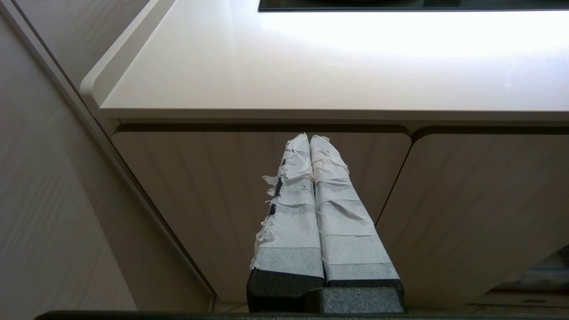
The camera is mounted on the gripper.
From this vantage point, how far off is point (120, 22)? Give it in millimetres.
Approximately 468 millimetres.
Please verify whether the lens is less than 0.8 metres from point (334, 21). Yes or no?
Yes
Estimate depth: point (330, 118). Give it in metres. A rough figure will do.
That's 0.35 metres.
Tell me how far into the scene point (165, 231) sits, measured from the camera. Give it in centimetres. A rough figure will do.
It's roughly 63 centimetres from the lens.
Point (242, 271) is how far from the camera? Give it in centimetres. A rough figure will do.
76 centimetres, roughly.
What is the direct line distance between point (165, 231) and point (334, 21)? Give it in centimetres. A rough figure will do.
~54 centimetres
